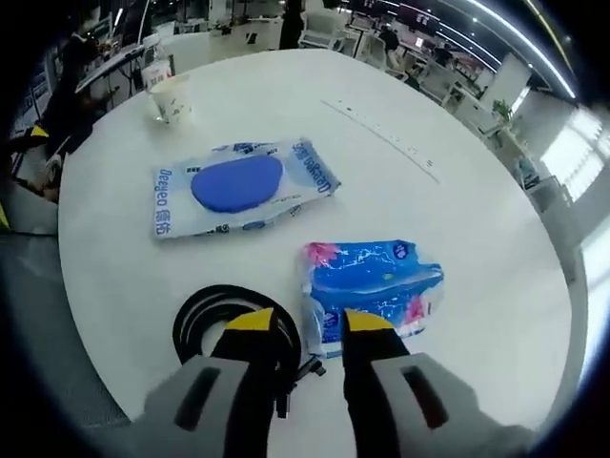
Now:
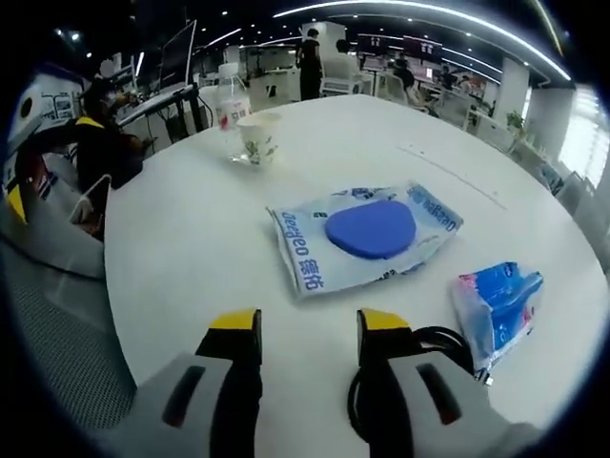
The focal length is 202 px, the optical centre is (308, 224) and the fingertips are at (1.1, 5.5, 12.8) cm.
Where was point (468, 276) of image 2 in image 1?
[324, 245]
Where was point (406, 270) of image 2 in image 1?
[242, 226]
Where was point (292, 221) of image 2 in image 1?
[166, 177]
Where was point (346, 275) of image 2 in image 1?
[190, 224]
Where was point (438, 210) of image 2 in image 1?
[317, 169]
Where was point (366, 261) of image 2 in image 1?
[213, 214]
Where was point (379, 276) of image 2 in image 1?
[212, 228]
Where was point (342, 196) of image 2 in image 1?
[221, 151]
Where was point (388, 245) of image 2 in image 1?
[238, 201]
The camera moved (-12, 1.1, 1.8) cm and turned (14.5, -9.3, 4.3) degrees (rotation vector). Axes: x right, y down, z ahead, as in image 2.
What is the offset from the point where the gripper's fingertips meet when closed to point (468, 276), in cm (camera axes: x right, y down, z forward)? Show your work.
Match in image 1: (324, 245)
Lens distortion: too large to triangulate
Estimated depth ~ 16.1 cm
Right of the camera ~ 17.2 cm
Down from the camera ~ 5.5 cm
From the fingertips = (right, down, depth) - fingertips = (17.2, 5.5, 16.1) - (1.1, 5.5, 12.8) = (16.1, 0.0, 3.3) cm
Between the fingers? no
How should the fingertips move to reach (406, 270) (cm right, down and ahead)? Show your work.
Match in image 1: (242, 226)
Lens distortion: too large to triangulate
Estimated depth ~ 16.8 cm
Right of the camera ~ 9.1 cm
Down from the camera ~ 4.2 cm
From the fingertips = (right, down, depth) - fingertips = (9.1, 4.2, 16.8) - (1.1, 5.5, 12.8) = (8.0, -1.3, 4.0) cm
Between the fingers? no
